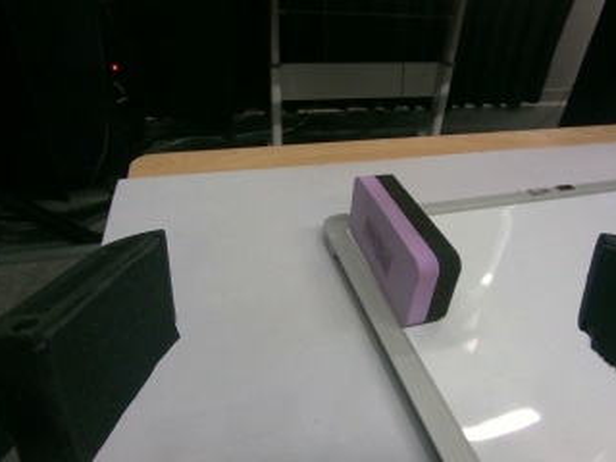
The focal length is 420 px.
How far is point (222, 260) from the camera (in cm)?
31.0
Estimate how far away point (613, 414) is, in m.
0.216
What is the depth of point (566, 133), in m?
0.624
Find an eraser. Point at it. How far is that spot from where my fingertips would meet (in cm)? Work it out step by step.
Where the fingertips would meet: at (372, 259), depth ≈ 11.4 cm
Eraser: at (409, 253), depth ≈ 23.5 cm
Ahead = object depth - fingertip depth = 23.5 - 11.4 = 12.1 cm
Right of the fingertips ≈ 3.1 cm
Down from the fingertips ≈ 0.5 cm
Total distance = √(ahead² + right² + down²) = √(12.1² + 3.1² + 0.5²) = 12.5 cm
